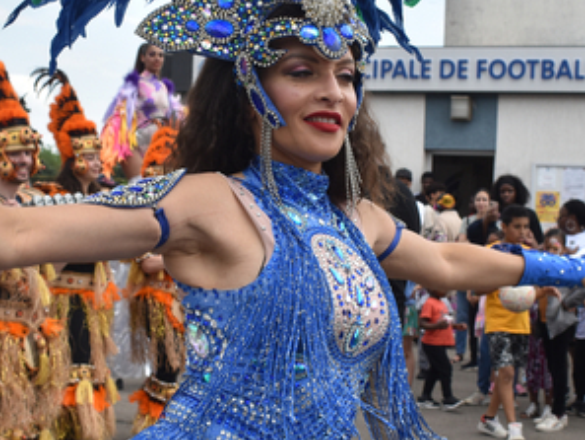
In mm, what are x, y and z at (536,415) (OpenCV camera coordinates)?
(2327, 1861, 9369)

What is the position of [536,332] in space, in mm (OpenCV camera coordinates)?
(2302, 1060, 9282)

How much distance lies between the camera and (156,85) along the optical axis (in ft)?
25.9

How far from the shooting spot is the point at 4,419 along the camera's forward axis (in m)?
4.82

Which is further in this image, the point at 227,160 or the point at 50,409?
the point at 50,409

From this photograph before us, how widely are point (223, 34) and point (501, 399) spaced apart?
636 cm

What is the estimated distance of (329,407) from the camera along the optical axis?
2.15 metres

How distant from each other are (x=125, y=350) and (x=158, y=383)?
281cm

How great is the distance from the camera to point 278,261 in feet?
6.99

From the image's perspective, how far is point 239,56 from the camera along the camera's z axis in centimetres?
230

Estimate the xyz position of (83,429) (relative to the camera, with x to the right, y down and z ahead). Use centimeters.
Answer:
(-137, 137, 636)

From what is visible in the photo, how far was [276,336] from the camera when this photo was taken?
2.07 metres

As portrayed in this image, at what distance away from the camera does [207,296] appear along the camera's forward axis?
2118 mm

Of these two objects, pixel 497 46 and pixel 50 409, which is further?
pixel 497 46

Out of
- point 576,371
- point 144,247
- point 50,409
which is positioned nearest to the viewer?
point 144,247

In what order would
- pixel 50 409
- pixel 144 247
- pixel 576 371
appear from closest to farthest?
1. pixel 144 247
2. pixel 50 409
3. pixel 576 371

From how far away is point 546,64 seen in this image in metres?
16.4

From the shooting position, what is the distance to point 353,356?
2220 mm

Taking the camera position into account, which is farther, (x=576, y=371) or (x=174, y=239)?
(x=576, y=371)

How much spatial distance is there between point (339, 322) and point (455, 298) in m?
9.64

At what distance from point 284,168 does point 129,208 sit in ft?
1.50

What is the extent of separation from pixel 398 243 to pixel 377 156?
0.27m

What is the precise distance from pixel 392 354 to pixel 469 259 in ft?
1.60
